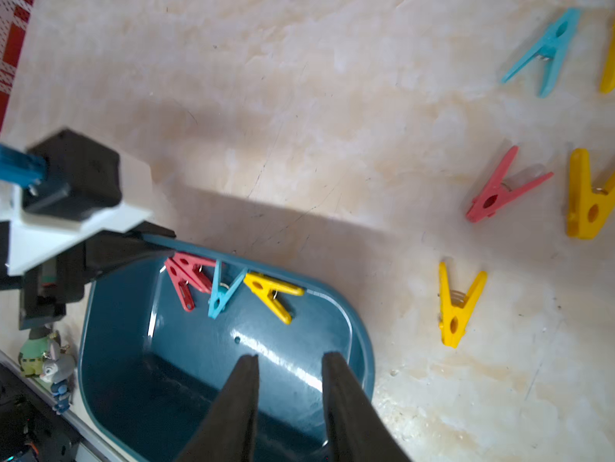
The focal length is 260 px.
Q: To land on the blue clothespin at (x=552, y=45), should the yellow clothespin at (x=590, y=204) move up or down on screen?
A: up
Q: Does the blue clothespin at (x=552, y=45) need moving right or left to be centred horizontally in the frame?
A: left
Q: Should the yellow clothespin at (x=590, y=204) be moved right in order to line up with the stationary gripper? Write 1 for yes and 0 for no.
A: 0
